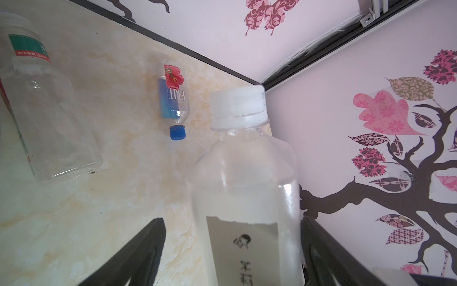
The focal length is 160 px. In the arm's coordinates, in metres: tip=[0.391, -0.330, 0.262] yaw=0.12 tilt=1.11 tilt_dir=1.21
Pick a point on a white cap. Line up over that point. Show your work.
White cap: at (241, 115)
Where the gripper would land: (229, 228)
Error right in the image ≈ -0.016 m (measured in the arm's xy plane; from this camera angle, the point appears right of the landing spot)
Error up in the image ≈ 0.053 m
Image right, in the arm's axes = (cos(yaw), sin(yaw)) = (cos(0.12), sin(0.12)) = (0.993, 0.120)
Image up, in the arm's axes = (-sin(yaw), cos(yaw)) = (-0.120, 0.993)
Move = error right · image right + error up · image up = -0.016 · (0.993, 0.120) + 0.053 · (-0.120, 0.993) = (-0.022, 0.051) m
Target = tip + move = (0.391, -0.330) + (-0.022, 0.051) = (0.369, -0.279) m
Distance to move = √((-0.022)² + 0.051²) = 0.056 m
Lined up to begin with (within 0.02 m)? 0.056 ≥ 0.02, so no
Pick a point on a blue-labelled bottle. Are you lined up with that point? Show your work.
Blue-labelled bottle: at (175, 110)
Where the gripper would land: (229, 228)
Error right in the image ≈ 0.032 m (measured in the arm's xy plane; from this camera angle, the point appears left of the landing spot)
Error up in the image ≈ 0.191 m
Image right, in the arm's axes = (cos(yaw), sin(yaw)) = (cos(0.12), sin(0.12)) = (0.993, 0.120)
Image up, in the arm's axes = (-sin(yaw), cos(yaw)) = (-0.120, 0.993)
Move = error right · image right + error up · image up = 0.032 · (0.993, 0.120) + 0.191 · (-0.120, 0.993) = (0.009, 0.194) m
Target = tip + move = (0.391, -0.330) + (0.009, 0.194) = (0.400, -0.136) m
Distance to move = √(0.009² + 0.194²) = 0.194 m
Lined up (within 0.02 m)? 0.194 ≥ 0.02, so no
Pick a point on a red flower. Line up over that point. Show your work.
Red flower: at (173, 78)
Where the gripper would land: (229, 228)
Error right in the image ≈ 0.015 m (measured in the arm's xy plane; from this camera angle, the point appears left of the landing spot)
Error up in the image ≈ 0.254 m
Image right, in the arm's axes = (cos(yaw), sin(yaw)) = (cos(0.12), sin(0.12)) = (0.993, 0.120)
Image up, in the arm's axes = (-sin(yaw), cos(yaw)) = (-0.120, 0.993)
Move = error right · image right + error up · image up = 0.015 · (0.993, 0.120) + 0.254 · (-0.120, 0.993) = (-0.016, 0.254) m
Target = tip + move = (0.391, -0.330) + (-0.016, 0.254) = (0.375, -0.076) m
Distance to move = √((-0.016)² + 0.254²) = 0.255 m
Lined up to begin with (within 0.02 m)? 0.255 ≥ 0.02, so no
